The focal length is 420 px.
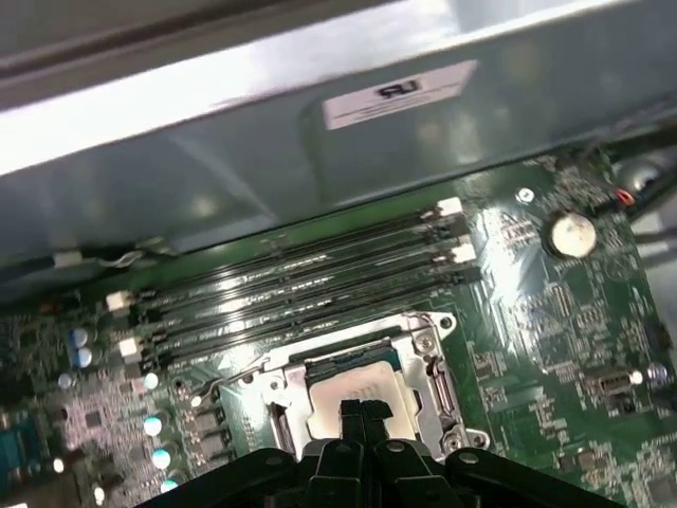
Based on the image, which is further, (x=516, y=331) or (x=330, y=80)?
(x=516, y=331)

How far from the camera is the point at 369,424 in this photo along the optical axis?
13.5 cm

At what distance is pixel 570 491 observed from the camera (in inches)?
3.57

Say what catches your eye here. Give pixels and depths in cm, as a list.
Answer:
- cover (427, 354): 18.6 cm
- cpu (354, 381): 18.4 cm

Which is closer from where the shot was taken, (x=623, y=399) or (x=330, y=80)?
(x=330, y=80)

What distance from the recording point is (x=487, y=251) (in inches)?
7.62

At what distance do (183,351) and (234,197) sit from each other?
0.308 ft

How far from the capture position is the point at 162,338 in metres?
0.189

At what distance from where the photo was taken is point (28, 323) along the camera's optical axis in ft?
0.639

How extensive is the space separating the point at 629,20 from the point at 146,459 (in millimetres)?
229

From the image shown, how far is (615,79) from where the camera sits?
11.6cm

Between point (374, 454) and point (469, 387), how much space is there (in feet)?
0.305

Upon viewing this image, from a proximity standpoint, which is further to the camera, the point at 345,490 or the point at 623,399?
the point at 623,399

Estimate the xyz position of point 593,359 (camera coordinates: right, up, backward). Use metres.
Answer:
(0.119, -0.046, -0.191)

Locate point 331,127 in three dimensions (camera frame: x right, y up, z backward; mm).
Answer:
(-1, 29, -93)

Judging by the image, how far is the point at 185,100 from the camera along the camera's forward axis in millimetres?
70

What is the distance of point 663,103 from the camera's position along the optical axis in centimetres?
15.5

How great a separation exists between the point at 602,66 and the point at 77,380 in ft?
0.759
